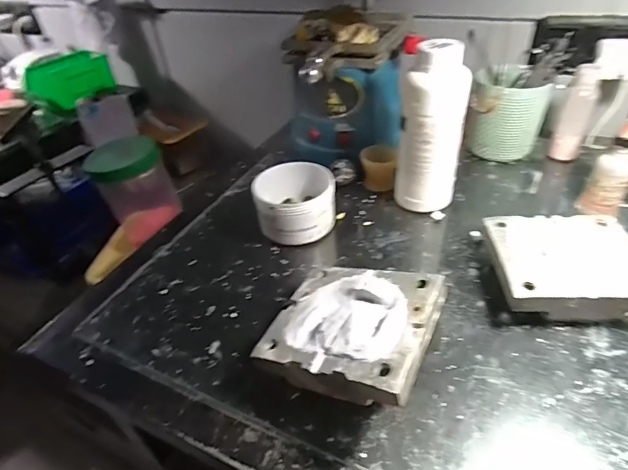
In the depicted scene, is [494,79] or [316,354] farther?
[494,79]

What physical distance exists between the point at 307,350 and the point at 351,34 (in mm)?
427

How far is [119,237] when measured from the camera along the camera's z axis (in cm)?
64.8

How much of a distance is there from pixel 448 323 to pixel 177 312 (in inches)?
10.53

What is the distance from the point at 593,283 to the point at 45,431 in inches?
50.42

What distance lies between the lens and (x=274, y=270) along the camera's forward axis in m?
0.458

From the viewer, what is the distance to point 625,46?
21.72 inches

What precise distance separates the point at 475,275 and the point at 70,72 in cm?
93.1

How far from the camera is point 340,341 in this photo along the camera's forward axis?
309 mm

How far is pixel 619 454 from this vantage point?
289 mm

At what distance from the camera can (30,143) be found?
838mm

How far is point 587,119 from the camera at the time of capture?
0.548 meters

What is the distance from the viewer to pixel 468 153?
619mm

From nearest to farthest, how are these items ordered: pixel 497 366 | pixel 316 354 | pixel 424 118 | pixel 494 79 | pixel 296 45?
pixel 316 354 → pixel 497 366 → pixel 424 118 → pixel 296 45 → pixel 494 79

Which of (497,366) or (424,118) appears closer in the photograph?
(497,366)

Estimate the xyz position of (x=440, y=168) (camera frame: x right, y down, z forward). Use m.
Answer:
(0.148, -0.078, 0.480)

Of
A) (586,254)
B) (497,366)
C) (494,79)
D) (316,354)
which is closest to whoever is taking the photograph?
(316,354)

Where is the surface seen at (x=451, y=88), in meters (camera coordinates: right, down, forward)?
(0.142, -0.152, 0.427)

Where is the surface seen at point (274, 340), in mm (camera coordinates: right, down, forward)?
(-33, 87, 338)

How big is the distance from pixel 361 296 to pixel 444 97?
231mm

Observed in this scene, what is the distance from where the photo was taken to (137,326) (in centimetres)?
41.1

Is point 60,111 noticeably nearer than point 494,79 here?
No

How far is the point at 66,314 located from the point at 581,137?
668mm
